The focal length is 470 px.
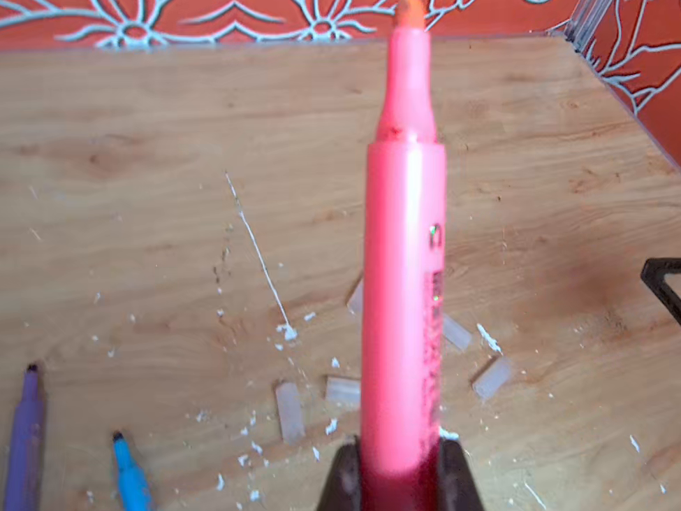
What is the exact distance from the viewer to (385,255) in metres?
0.082

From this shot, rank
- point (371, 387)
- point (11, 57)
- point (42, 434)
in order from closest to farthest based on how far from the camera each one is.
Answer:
point (371, 387) < point (42, 434) < point (11, 57)

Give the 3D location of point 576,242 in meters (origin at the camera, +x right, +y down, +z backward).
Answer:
(0.259, -0.014, -0.489)

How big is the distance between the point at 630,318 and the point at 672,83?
1.335 feet

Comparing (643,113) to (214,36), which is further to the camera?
(643,113)

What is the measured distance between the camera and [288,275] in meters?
0.427

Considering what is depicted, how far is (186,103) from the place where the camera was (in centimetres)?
52.0

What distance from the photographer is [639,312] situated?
0.451 m

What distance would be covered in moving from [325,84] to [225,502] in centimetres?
42.3

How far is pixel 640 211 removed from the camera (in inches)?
20.79

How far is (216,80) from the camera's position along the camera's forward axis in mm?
546

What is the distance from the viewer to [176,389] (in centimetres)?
36.9

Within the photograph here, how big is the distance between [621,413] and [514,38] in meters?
0.535

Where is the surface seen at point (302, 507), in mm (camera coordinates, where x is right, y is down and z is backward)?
(-22, 155, -339)

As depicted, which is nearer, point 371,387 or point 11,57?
point 371,387

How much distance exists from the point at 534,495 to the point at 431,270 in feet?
1.130

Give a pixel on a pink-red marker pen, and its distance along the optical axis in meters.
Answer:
(401, 270), 0.081 meters

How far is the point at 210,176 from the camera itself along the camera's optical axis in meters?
0.473
